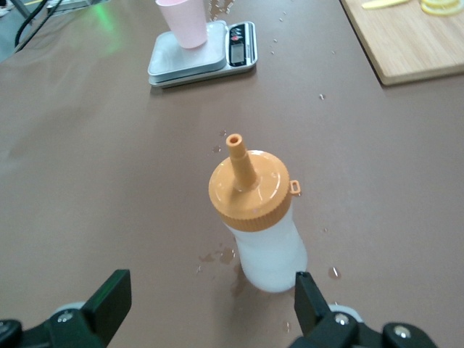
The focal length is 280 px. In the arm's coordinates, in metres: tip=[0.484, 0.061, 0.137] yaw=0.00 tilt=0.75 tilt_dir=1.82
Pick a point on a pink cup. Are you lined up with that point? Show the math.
Pink cup: at (184, 14)
Going straight down, the gripper lands at: (255, 313)
Offset right in the image ≈ -0.075 m
Offset up in the image ≈ 0.432 m
Image right, in the arm's axes = (cos(yaw), sin(yaw)) = (cos(0.00), sin(0.00)) = (1.000, 0.000)
Image up, in the arm's axes = (-sin(yaw), cos(yaw)) = (0.000, 1.000)
Move = offset right × image right + offset up × image up = -0.075 × (1.000, 0.000) + 0.432 × (0.000, 1.000) = (-0.075, 0.432) m
New position = tip + move = (0.484, 0.061) + (-0.075, 0.432) = (0.409, 0.493) m
Distance to move = √((-0.075)² + 0.432²) = 0.438 m
Lined up (within 0.02 m)? 0.438 ≥ 0.02, so no
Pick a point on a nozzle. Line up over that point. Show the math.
Nozzle: at (243, 170)
Going straight down, the gripper lands at: (255, 313)
Offset right in the image ≈ 0.025 m, ignoring height (the point only appears left of the landing spot because of the viewpoint)
Offset up in the image ≈ 0.050 m
Image right, in the arm's axes = (cos(yaw), sin(yaw)) = (cos(0.00), sin(0.00)) = (1.000, 0.000)
Image up, in the arm's axes = (-sin(yaw), cos(yaw)) = (0.000, 1.000)
Move = offset right × image right + offset up × image up = 0.025 × (1.000, 0.000) + 0.050 × (0.000, 1.000) = (0.025, 0.050) m
New position = tip + move = (0.484, 0.061) + (0.025, 0.050) = (0.509, 0.111) m
Distance to move = √(0.025² + 0.050²) = 0.056 m
Lined up before moving (within 0.02 m)? 0.056 ≥ 0.02, so no
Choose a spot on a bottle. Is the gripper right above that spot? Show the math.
Bottle: at (251, 188)
Going straight down, the gripper lands at: (255, 313)
Offset right in the image ≈ 0.027 m
Offset up in the image ≈ 0.045 m
Image right, in the arm's axes = (cos(yaw), sin(yaw)) = (cos(0.00), sin(0.00)) = (1.000, 0.000)
Image up, in the arm's axes = (-sin(yaw), cos(yaw)) = (0.000, 1.000)
Move = offset right × image right + offset up × image up = 0.027 × (1.000, 0.000) + 0.045 × (0.000, 1.000) = (0.027, 0.045) m
New position = tip + move = (0.484, 0.061) + (0.027, 0.045) = (0.511, 0.106) m
Distance to move = √(0.027² + 0.045²) = 0.052 m
Lined up (within 0.02 m)? 0.052 ≥ 0.02, so no
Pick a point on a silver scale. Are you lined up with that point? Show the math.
Silver scale: at (229, 52)
Going straight down, the gripper lands at: (255, 313)
Offset right in the image ≈ -0.019 m
Offset up in the image ≈ 0.428 m
Image right, in the arm's axes = (cos(yaw), sin(yaw)) = (cos(0.00), sin(0.00)) = (1.000, 0.000)
Image up, in the arm's axes = (-sin(yaw), cos(yaw)) = (0.000, 1.000)
Move = offset right × image right + offset up × image up = -0.019 × (1.000, 0.000) + 0.428 × (0.000, 1.000) = (-0.019, 0.428) m
New position = tip + move = (0.484, 0.061) + (-0.019, 0.428) = (0.465, 0.489) m
Distance to move = √((-0.019)² + 0.428²) = 0.428 m
Lined up (within 0.02 m)? 0.428 ≥ 0.02, so no
